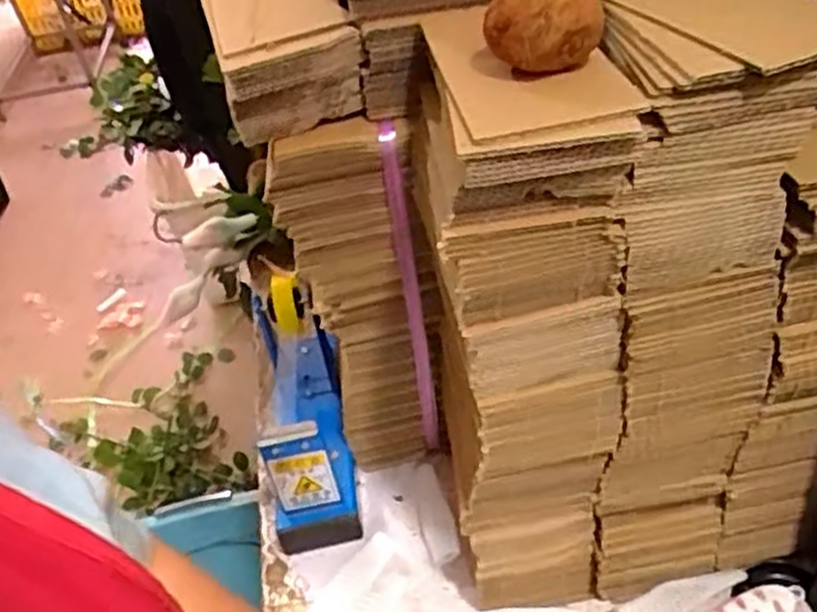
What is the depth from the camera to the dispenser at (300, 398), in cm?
60.5
